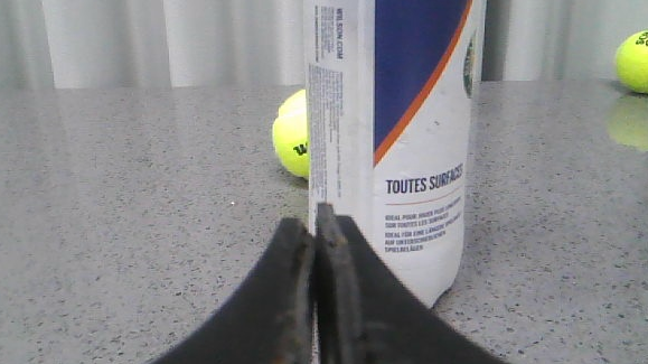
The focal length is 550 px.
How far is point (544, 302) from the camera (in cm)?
26.2
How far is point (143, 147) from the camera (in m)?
0.47
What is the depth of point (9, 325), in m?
0.26
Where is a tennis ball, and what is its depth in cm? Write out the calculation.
Position in the image: (290, 136)
Opposite edges: (288, 97), (291, 174)
Span in the image = sqrt((291 - 288)^2 + (174 - 97)^2) = 77 px
Real span ≈ 5.5 cm
Depth = focal length * real span / span in the image = 550 * 5.5 / 77 = 39.3 cm
